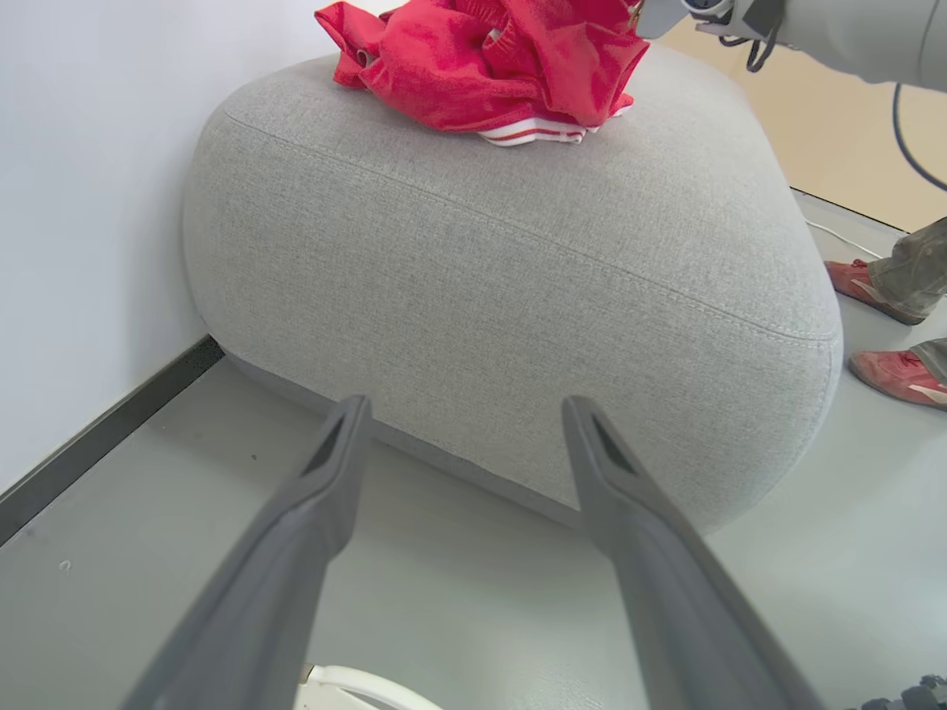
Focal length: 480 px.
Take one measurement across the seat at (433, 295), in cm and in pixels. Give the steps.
True size ≈ 52.8 cm
Edges: (194, 302), (829, 284)
Size in pixels = sqrt((829 - 194)^2 + (302 - 284)^2) = 635 px
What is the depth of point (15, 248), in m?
0.332
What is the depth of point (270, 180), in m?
0.356
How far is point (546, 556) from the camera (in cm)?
51.4
